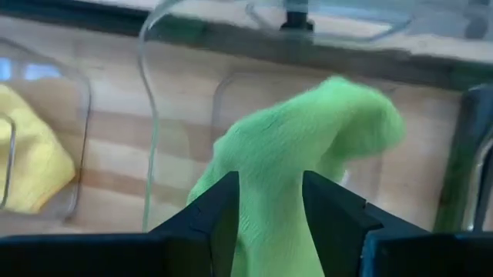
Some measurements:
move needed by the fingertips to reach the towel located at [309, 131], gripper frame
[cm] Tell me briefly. 1.8 cm to the right, 1.6 cm up and 2.2 cm forward, relative to the hand.
